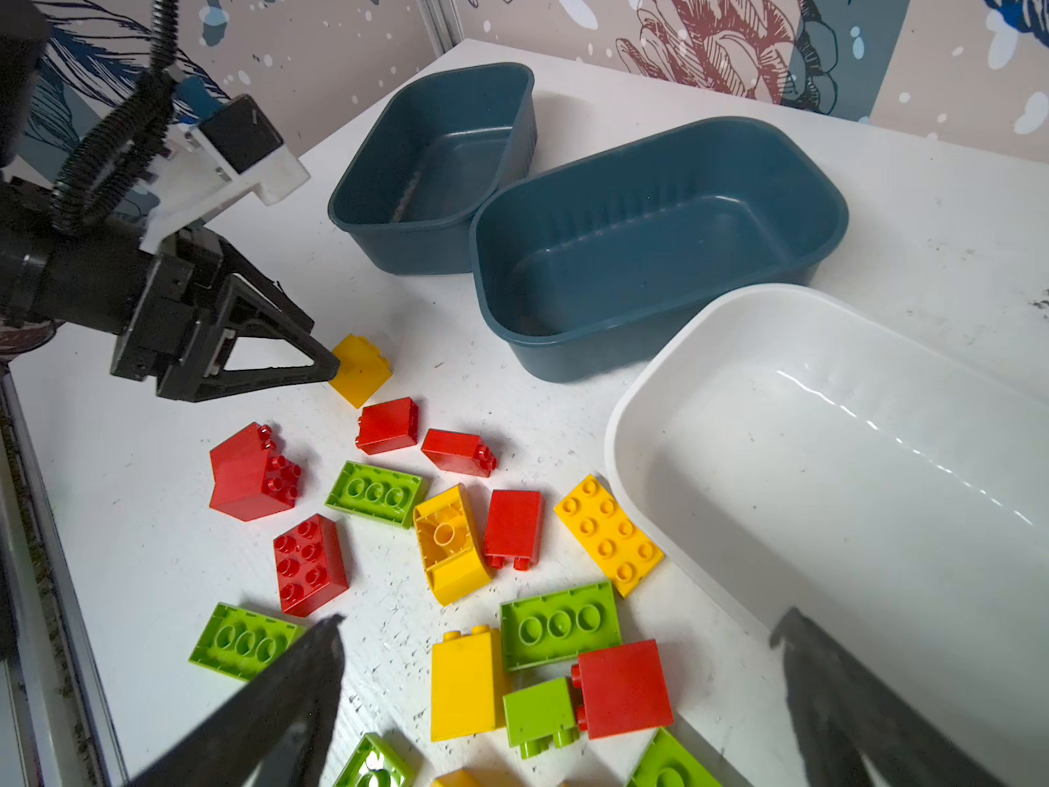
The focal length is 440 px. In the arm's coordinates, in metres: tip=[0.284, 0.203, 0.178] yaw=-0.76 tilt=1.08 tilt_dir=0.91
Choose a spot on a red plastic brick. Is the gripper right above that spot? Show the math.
Red plastic brick: at (621, 681)
Going straight down, the gripper lands at: (616, 678)
Offset right in the image ≈ 0.001 m
Offset up in the image ≈ -0.001 m
Image right, in the arm's axes = (cos(yaw), sin(yaw)) = (cos(-0.76), sin(-0.76)) = (0.725, -0.689)
Image up, in the arm's axes = (-sin(yaw), cos(yaw)) = (0.689, 0.725)
Move = offset right × image right + offset up × image up = 0.001 × (0.725, -0.689) + (-0.001) × (0.689, 0.725) = (0.000, -0.001) m
Target = tip + move = (0.284, 0.203) + (0.000, -0.001) = (0.284, 0.202) m
Distance to move = √(0.000² + (-0.001)²) = 0.001 m
Lined up (within 0.02 m)? 0.001 < 0.02, so yes
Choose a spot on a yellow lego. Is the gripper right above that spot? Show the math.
Yellow lego: at (625, 553)
Going straight down, the gripper lands at: (616, 678)
Offset right in the image ≈ 0.008 m
Offset up in the image ≈ 0.057 m
Image right, in the arm's axes = (cos(yaw), sin(yaw)) = (cos(-0.76), sin(-0.76)) = (0.725, -0.689)
Image up, in the arm's axes = (-sin(yaw), cos(yaw)) = (0.689, 0.725)
Move = offset right × image right + offset up × image up = 0.008 × (0.725, -0.689) + 0.057 × (0.689, 0.725) = (0.045, 0.036) m
Target = tip + move = (0.284, 0.203) + (0.045, 0.036) = (0.329, 0.239) m
Distance to move = √(0.045² + 0.036²) = 0.058 m
Lined up (within 0.02 m)? 0.058 ≥ 0.02, so no
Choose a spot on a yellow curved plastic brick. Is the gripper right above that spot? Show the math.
Yellow curved plastic brick: at (455, 566)
Going straight down, the gripper lands at: (616, 678)
Offset right in the image ≈ -0.091 m
Offset up in the image ≈ 0.053 m
Image right, in the arm's axes = (cos(yaw), sin(yaw)) = (cos(-0.76), sin(-0.76)) = (0.725, -0.689)
Image up, in the arm's axes = (-sin(yaw), cos(yaw)) = (0.689, 0.725)
Move = offset right × image right + offset up × image up = -0.091 × (0.725, -0.689) + 0.053 × (0.689, 0.725) = (-0.029, 0.101) m
Target = tip + move = (0.284, 0.203) + (-0.029, 0.101) = (0.255, 0.304) m
Distance to move = √((-0.029)² + 0.101²) = 0.105 m
Lined up (within 0.02 m)? 0.105 ≥ 0.02, so no
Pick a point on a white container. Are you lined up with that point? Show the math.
White container: at (848, 482)
Going straight down, the gripper lands at: (616, 678)
Offset right in the image ≈ 0.138 m
Offset up in the image ≈ 0.088 m
Image right, in the arm's axes = (cos(yaw), sin(yaw)) = (cos(-0.76), sin(-0.76)) = (0.725, -0.689)
Image up, in the arm's axes = (-sin(yaw), cos(yaw)) = (0.689, 0.725)
Move = offset right × image right + offset up × image up = 0.138 × (0.725, -0.689) + 0.088 × (0.689, 0.725) = (0.161, -0.031) m
Target = tip + move = (0.284, 0.203) + (0.161, -0.031) = (0.445, 0.172) m
Distance to move = √(0.161² + (-0.031)²) = 0.164 m
Lined up (within 0.02 m)? 0.164 ≥ 0.02, so no
